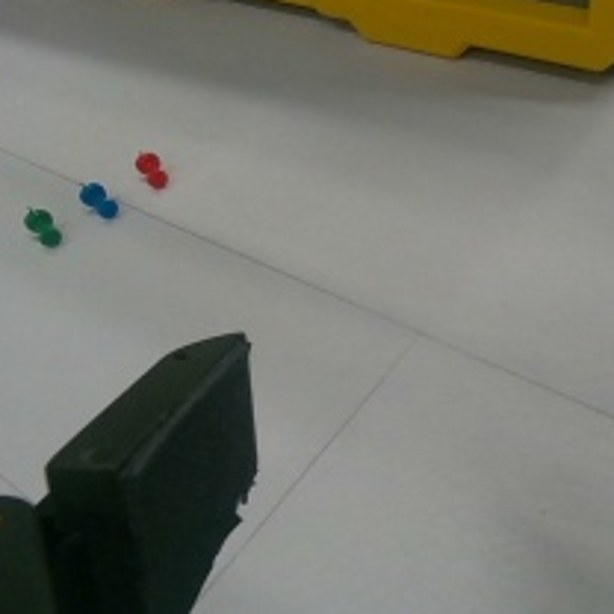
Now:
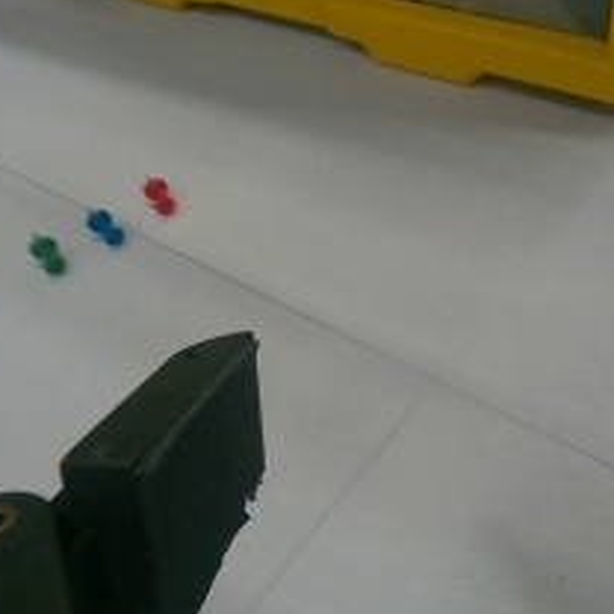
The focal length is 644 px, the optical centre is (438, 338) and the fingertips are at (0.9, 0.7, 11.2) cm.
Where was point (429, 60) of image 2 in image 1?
[415, 35]
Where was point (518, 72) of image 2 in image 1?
[502, 43]
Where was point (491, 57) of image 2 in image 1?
[476, 29]
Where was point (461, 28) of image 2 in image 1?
[447, 1]
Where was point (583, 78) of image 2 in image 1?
[565, 46]
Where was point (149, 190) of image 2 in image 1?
[141, 164]
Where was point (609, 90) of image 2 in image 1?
[592, 57]
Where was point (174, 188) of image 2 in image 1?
[166, 163]
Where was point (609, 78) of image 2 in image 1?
[591, 44]
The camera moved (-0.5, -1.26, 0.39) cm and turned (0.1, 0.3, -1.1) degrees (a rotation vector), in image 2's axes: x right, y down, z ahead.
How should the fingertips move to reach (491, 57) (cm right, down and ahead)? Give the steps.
Same point in image 1: (476, 29)
Lens distortion: small
Corrected for the turn = (476, 29) rotated by (-0.1, -0.3, 1.1) degrees = (478, 31)
Shift in y = 31 − 57 = -26 px
Pixels from centre = 31 − 338 = -307 px
Depth = (focal length × move down − pixels from centre × move ahead) ÷ shift = (644 × (-1.26) − (-307) × 0.39) ÷ (-26) = (-811.44 − (-119.73)) ÷ (-26) = -691.71 ÷ (-26) = 26.6 cm
Right of the camera = (x − centre x) × depth ÷ focal length = (491 − 438) × 26.6 ÷ 644 = 2.2 cm
Down from the camera = (y − centre y) × depth ÷ focal length = (57 − 338) × 26.6 ÷ 644 = -11.6 cm
From the fingertips = (right, down, depth) − fingertips = (2.2, -11.6, 26.6) − (0.9, 0.7, 11.2) = (1.3, -12.3, 15.4) cm
Is that point where the fingertips would close? no
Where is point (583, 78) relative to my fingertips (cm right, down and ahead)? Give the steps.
Same point in image 1: (565, 46)
Lens distortion: small
Corrected for the turn = (565, 46) rotated by (-0.1, -0.3, 1.1) degrees = (567, 50)
Shift in y = 50 − 78 = -28 px
Pixels from centre = 50 − 338 = -288 px
Depth = (focal length × move down − pixels from centre × move ahead) ÷ shift = (644 × (-1.26) − (-288) × 0.39) ÷ (-28) = (-811.44 − (-112.32)) ÷ (-28) = -699.12 ÷ (-28) = 25.0 cm
Right of the camera = (x − centre x) × depth ÷ focal length = (583 − 438) × 25.0 ÷ 644 = 5.6 cm
Down from the camera = (y − centre y) × depth ÷ focal length = (78 − 338) × 25.0 ÷ 644 = -10.1 cm
From the fingertips = (right, down, depth) − fingertips = (5.6, -10.1, 25.0) − (0.9, 0.7, 11.2) = (4.7, -10.8, 13.8) cm
Is that point where the fingertips would close? no
